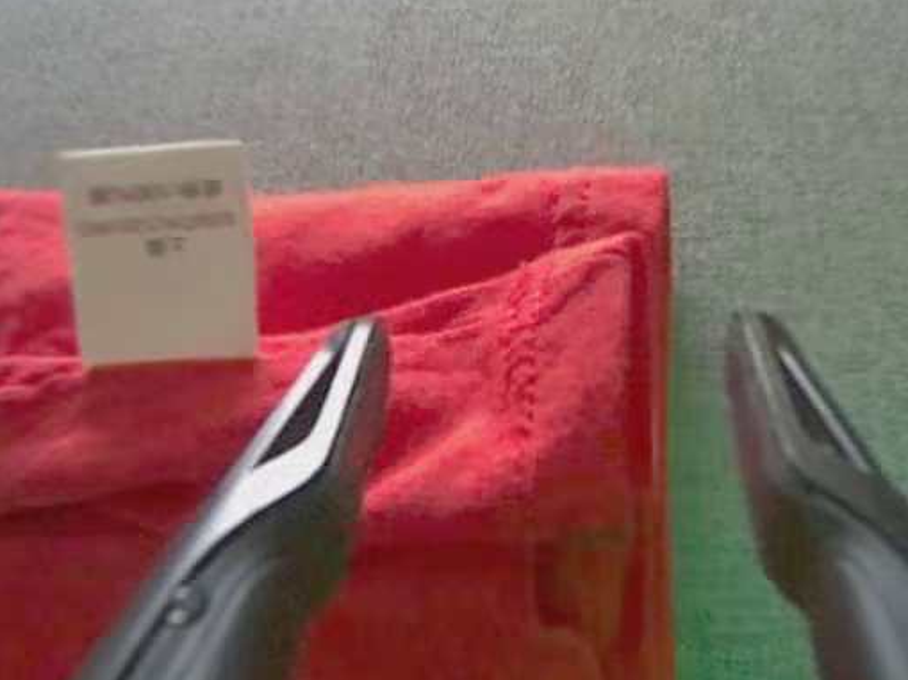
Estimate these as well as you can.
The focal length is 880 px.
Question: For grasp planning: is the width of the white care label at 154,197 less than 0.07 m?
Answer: yes

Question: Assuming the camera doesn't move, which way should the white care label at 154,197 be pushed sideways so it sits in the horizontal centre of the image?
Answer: right

